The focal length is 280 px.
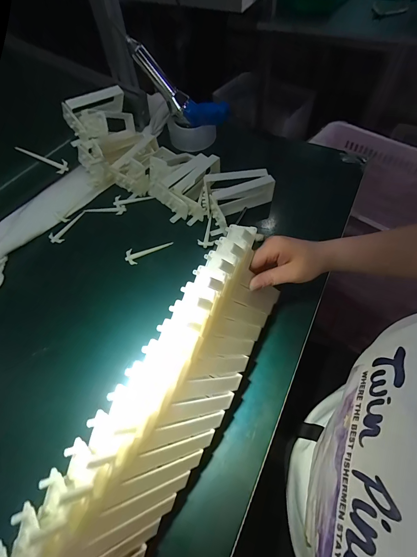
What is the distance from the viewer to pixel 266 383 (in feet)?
1.221

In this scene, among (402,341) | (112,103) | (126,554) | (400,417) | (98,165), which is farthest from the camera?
(112,103)

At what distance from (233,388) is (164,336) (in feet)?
0.421

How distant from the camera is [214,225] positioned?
520 mm

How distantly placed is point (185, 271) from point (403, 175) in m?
0.783

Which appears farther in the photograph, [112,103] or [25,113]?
[25,113]

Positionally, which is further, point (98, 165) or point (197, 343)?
point (98, 165)

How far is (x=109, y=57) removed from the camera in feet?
2.015

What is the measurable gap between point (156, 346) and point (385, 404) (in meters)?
0.198

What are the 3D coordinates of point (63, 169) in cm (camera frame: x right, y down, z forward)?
(-28.4, -21.5, 55.0)

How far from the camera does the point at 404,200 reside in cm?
90.6

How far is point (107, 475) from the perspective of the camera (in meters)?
0.226

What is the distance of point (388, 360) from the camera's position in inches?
9.26

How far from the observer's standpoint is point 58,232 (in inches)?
21.06

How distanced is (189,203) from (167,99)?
0.258m

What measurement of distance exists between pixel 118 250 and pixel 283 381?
37.8 cm

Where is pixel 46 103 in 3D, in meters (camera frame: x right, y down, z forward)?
(-0.499, -0.536, 0.859)

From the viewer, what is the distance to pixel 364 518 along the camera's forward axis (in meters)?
0.191

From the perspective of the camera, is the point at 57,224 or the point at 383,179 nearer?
the point at 57,224

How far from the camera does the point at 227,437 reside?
34.9cm

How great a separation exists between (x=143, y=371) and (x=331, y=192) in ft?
1.886

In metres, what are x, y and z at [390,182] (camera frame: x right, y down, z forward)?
(0.583, -0.308, 0.896)

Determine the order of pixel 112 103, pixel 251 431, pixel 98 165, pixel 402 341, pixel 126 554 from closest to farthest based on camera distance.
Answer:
pixel 402 341
pixel 126 554
pixel 251 431
pixel 98 165
pixel 112 103
